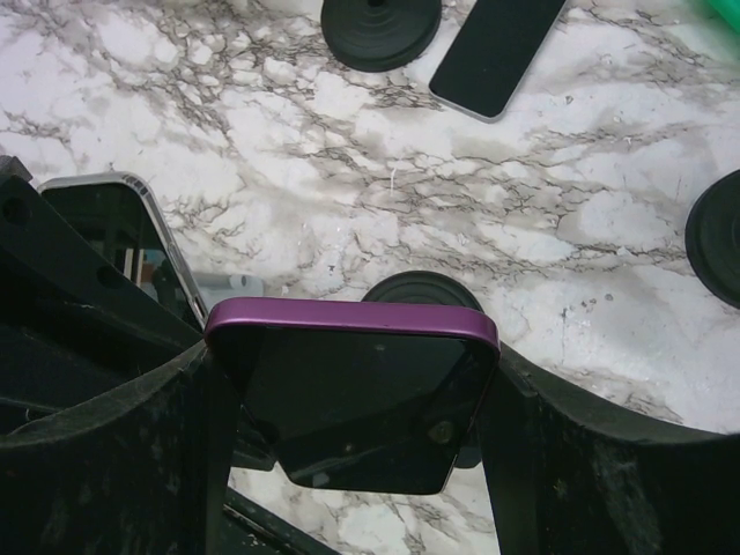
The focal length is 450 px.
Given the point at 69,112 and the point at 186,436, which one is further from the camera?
the point at 69,112

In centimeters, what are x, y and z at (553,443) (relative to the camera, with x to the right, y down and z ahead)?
(3.0, 2.7, 7.6)

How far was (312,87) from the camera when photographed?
1.395ft

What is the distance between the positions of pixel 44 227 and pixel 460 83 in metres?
0.341

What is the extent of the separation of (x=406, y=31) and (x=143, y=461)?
1.337 ft

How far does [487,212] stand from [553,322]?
103 millimetres

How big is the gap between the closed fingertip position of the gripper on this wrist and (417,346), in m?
0.050

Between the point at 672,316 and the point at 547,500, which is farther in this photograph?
the point at 672,316

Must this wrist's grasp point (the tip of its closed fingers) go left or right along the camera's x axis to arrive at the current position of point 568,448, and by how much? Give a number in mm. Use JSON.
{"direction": "right", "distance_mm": 36}

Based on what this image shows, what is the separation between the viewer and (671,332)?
1.096 ft

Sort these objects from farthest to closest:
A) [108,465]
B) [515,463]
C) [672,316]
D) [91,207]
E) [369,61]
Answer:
[369,61] > [672,316] > [91,207] > [515,463] > [108,465]

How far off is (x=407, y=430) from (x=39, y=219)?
0.423ft

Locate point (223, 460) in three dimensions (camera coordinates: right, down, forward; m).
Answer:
(-0.040, 0.049, 0.121)

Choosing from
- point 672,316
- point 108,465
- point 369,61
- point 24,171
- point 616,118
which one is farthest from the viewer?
point 369,61

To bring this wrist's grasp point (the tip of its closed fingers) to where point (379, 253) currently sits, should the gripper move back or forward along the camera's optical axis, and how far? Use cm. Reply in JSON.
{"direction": "forward", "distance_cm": 24.0}

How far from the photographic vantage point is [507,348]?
0.119 m

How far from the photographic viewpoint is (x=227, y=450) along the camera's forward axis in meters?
0.125

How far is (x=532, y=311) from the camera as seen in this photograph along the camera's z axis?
357mm

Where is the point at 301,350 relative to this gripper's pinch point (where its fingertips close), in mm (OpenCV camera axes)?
(-11, -3, -44)

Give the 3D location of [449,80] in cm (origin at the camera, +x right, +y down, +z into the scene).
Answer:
(6.5, -17.3, 38.9)

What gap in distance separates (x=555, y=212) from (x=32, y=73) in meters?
0.575

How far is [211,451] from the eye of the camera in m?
0.112

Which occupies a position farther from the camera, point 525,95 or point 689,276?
point 525,95

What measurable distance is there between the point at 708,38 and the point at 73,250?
18.05 inches

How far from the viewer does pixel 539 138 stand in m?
0.374

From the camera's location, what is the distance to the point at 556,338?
13.79 inches

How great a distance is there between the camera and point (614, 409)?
80 millimetres
